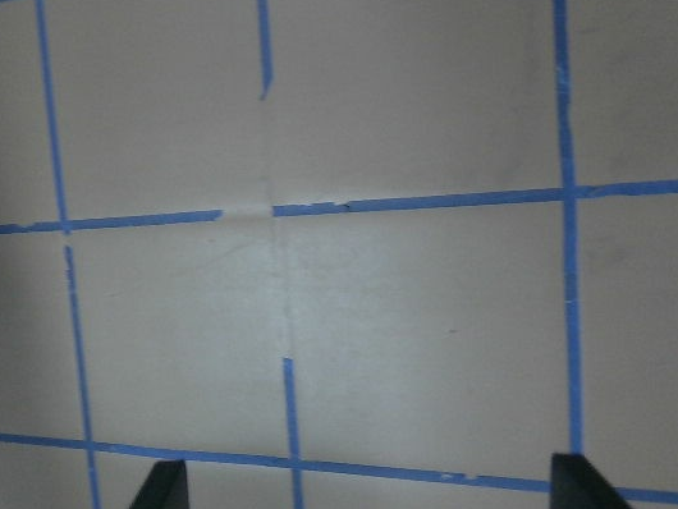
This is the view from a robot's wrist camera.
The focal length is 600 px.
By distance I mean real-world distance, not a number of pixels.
The vector from the spot at pixel <499, 85> to the spot at pixel <17, 265> has a length of 525 millimeters.
The distance between the lens and the spot at pixel <656, 255> is 451 millimeters.
Seen from the camera, the spot at pixel <499, 85> lies at a depth of 471 millimeters.
